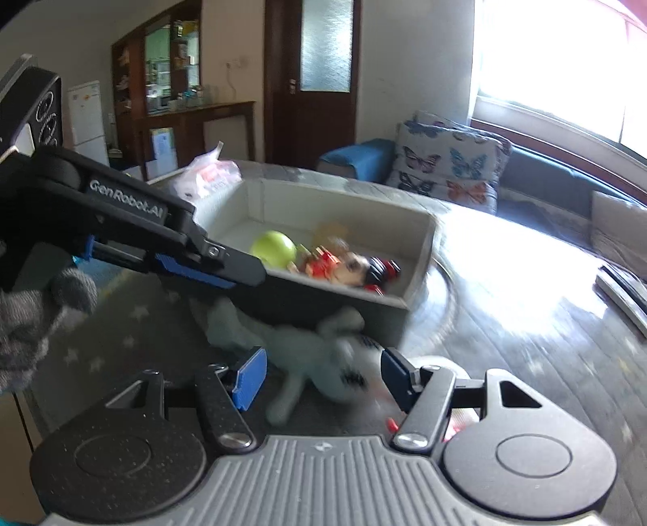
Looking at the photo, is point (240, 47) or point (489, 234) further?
point (240, 47)

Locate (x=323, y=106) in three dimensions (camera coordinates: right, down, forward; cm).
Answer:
(0.5, -139.1, 213.1)

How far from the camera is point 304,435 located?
0.645 feet

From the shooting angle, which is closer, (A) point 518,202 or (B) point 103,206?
(B) point 103,206

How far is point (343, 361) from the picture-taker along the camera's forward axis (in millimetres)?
195

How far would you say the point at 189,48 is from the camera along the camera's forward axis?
2.30 m

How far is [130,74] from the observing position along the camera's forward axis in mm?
2763

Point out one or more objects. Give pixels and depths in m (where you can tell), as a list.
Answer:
- white open box [425,247]
- pale teal plush toy [320,364]: 0.212 m
- tissue pack [206,178]: 0.498 m
- green round toy [274,249]: 0.312 m

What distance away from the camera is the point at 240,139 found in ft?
7.96

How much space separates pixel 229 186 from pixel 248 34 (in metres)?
2.49

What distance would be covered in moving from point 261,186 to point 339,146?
2.06 m

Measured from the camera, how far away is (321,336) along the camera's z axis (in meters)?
0.23

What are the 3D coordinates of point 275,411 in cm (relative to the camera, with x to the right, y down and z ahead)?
(-3.4, 9.7, 20.0)

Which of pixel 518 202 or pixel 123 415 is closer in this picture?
pixel 123 415

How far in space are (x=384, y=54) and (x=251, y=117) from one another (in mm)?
1257

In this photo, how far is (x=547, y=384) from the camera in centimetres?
21.8

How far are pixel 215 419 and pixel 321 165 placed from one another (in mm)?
1407

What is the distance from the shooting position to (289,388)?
214mm
